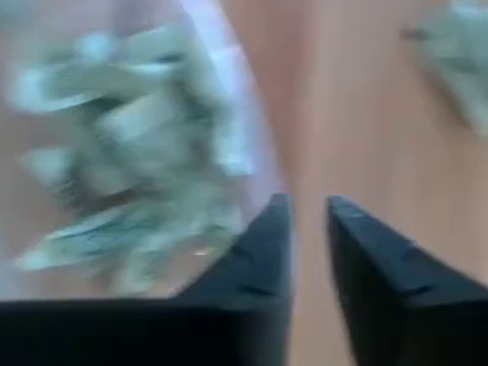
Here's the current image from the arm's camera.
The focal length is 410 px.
Prompt: So if I just push forward from here, do I pass within 0.038 m of the tub at (56, 77)?
Response: no

Prompt: What forward advance puts the fingertips level with the tub at (56, 77)? Round it.
Response: 0.05 m

